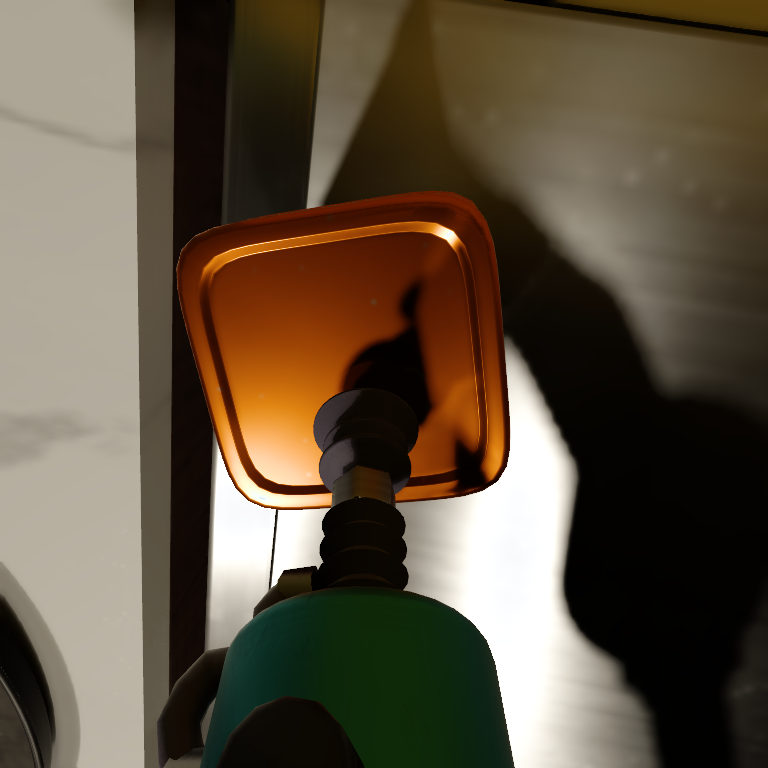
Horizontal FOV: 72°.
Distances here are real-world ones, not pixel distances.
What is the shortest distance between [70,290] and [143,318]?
0.03m

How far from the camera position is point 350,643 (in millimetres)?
62

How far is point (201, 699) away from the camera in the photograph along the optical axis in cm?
7.9

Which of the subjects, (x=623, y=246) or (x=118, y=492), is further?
(x=118, y=492)

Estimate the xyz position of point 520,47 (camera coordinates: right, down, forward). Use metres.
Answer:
(0.053, -0.130, 0.202)

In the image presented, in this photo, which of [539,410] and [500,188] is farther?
[539,410]

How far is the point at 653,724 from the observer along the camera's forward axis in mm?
305

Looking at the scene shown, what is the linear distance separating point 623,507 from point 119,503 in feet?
0.81

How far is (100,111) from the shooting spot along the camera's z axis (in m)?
0.20

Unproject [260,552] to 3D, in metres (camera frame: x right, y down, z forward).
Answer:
(-0.069, 0.094, 0.293)

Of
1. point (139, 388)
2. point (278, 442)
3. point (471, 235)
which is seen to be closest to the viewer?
point (471, 235)

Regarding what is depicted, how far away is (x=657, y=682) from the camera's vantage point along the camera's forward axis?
0.968 ft

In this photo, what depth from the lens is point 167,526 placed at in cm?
29.0

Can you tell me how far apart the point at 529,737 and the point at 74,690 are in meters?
0.27

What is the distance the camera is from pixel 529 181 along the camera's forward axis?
0.712 feet

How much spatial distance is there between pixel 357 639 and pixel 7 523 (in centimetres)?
28.1

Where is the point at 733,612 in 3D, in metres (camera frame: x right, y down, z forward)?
(0.183, 0.120, 0.275)

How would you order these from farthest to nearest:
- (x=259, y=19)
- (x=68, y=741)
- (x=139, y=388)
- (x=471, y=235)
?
(x=68, y=741) > (x=139, y=388) > (x=259, y=19) > (x=471, y=235)

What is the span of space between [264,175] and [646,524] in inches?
9.71

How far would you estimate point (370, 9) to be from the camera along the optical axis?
0.666ft

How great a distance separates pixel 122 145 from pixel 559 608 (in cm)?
30.1

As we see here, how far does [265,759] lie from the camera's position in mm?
43
